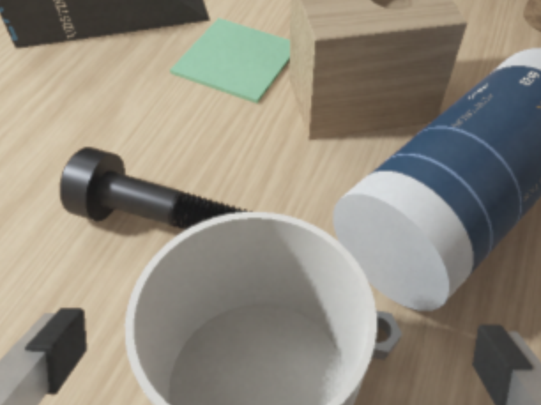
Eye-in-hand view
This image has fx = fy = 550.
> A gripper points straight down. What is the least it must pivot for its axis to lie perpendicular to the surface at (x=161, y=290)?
90 degrees
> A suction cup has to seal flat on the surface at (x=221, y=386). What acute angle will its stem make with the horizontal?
90 degrees
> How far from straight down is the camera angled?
38 degrees
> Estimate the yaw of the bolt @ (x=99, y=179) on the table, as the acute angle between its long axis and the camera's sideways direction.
20 degrees
